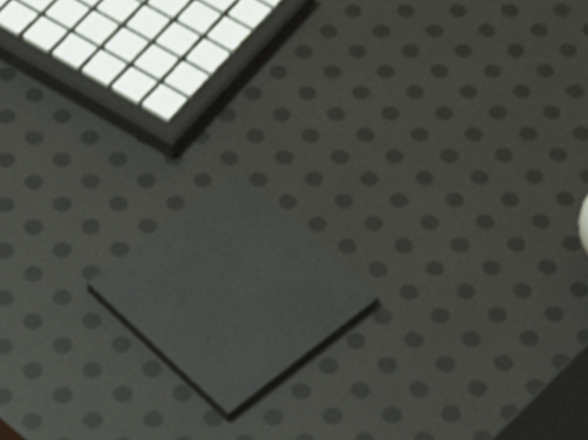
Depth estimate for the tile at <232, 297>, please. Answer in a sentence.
The distance between the lens and the tile at <232, 297> is 1.19 m.
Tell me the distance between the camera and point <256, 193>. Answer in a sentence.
The z-distance from the camera to point <256, 193> is 1.23 m.
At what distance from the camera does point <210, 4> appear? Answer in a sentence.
The picture puts point <210, 4> at a depth of 1.29 m.
